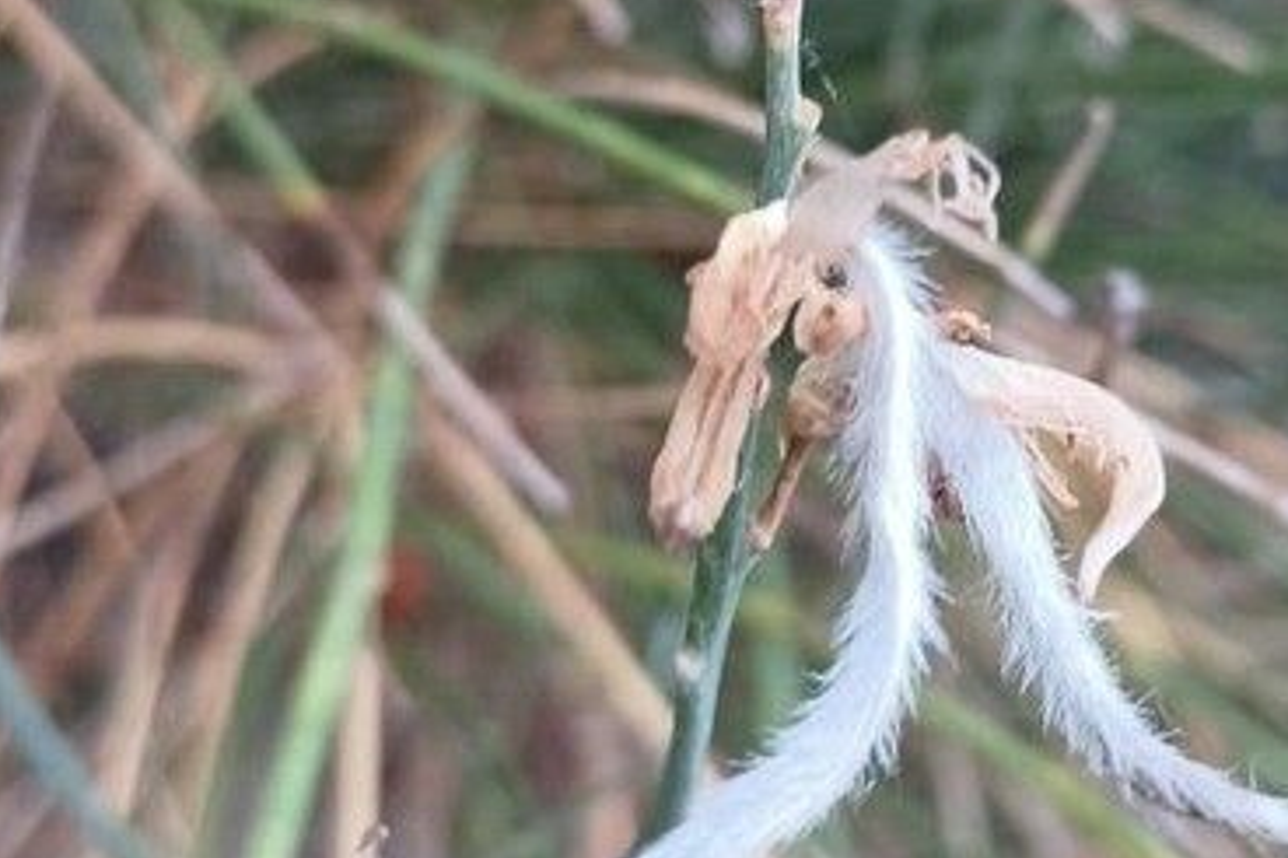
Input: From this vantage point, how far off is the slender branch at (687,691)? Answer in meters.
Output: 0.223 meters
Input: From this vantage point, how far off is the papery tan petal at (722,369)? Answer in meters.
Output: 0.208 meters
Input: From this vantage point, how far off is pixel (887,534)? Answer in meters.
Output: 0.198 meters
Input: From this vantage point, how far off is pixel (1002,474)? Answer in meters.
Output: 0.204 meters
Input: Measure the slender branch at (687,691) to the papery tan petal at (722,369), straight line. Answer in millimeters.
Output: 25 millimeters
